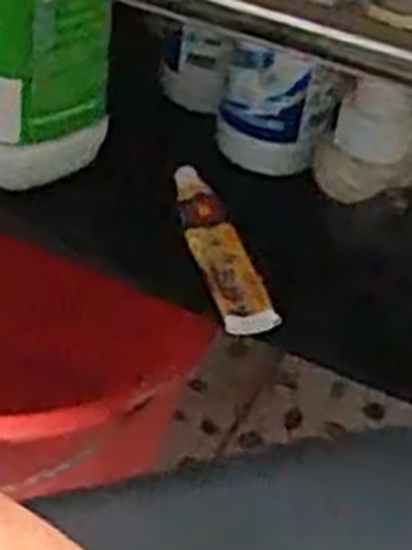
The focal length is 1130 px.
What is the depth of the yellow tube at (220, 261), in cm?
62.7
